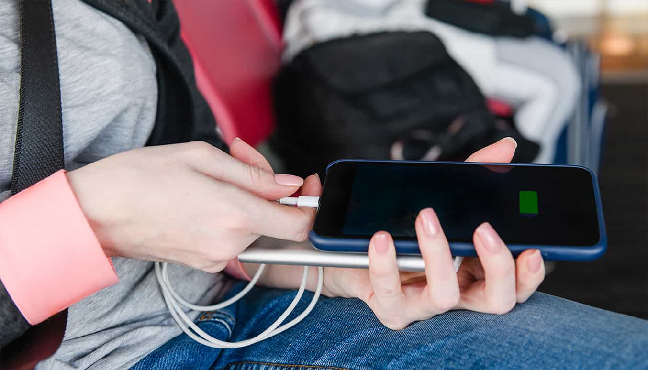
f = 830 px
Q: Checking: how far is the silver power bank at (315,256) from the navy blue phone case at (469,247)?
a. 18.8 centimeters b. 8.5 centimeters
A: b. 8.5 centimeters
Q: Work out how far the silver power bank is from the camera's viewpoint.
a. 45.2 centimeters b. 92.9 centimeters
A: a. 45.2 centimeters
Q: i need the depth for the navy blue phone case
a. 41.8 centimeters b. 75.9 centimeters
A: a. 41.8 centimeters
Q: Length of the smartphone (longest side)?
a. 100.1 centimeters b. 14.9 centimeters c. 53.1 centimeters d. 28.2 centimeters
A: b. 14.9 centimeters
